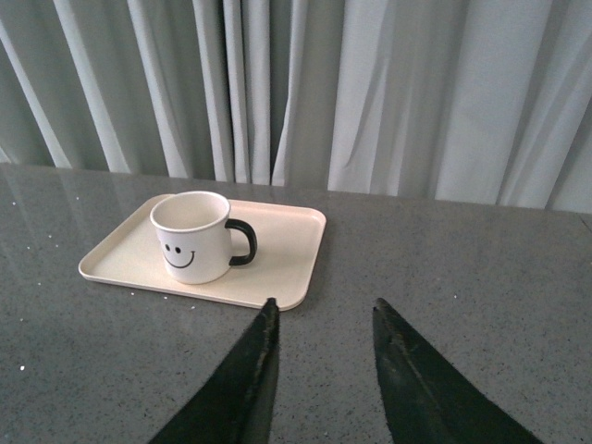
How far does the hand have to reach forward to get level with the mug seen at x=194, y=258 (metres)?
0.280 metres

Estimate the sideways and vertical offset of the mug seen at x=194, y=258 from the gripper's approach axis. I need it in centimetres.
Left by 12.8 centimetres, down by 18.0 centimetres

